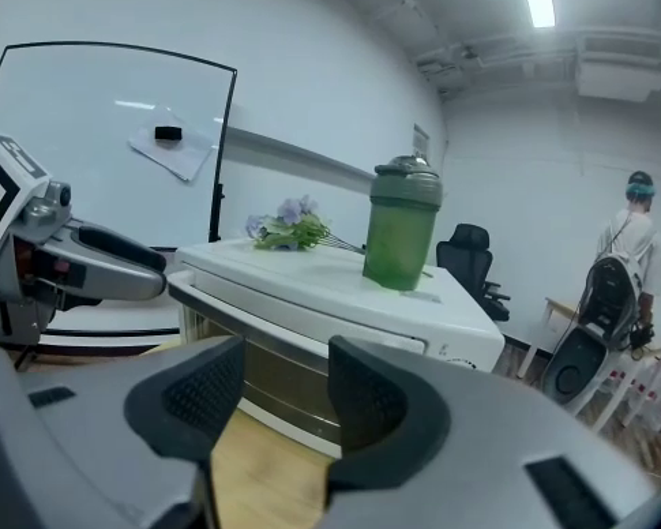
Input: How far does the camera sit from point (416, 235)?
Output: Roughly 8.8 in.
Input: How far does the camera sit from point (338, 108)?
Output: Roughly 49.9 in.
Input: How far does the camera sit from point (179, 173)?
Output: Roughly 25.9 in.
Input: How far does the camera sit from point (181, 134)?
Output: Roughly 23.8 in.
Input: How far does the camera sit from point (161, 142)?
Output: Roughly 22.1 in.
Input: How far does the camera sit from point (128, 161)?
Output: Roughly 19.7 in.
